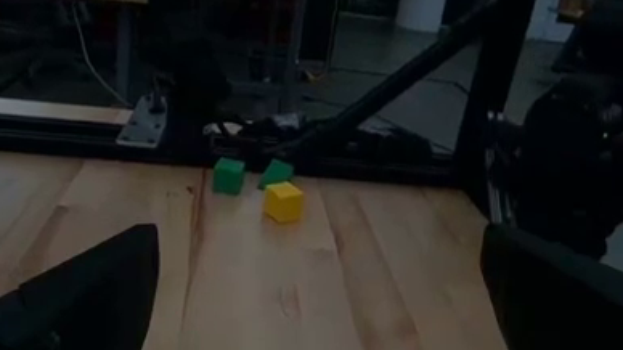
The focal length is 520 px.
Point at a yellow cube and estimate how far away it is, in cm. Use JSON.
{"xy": [283, 198], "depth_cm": 54.0}
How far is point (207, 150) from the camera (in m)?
0.648
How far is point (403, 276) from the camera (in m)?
0.484
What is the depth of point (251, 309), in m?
0.416
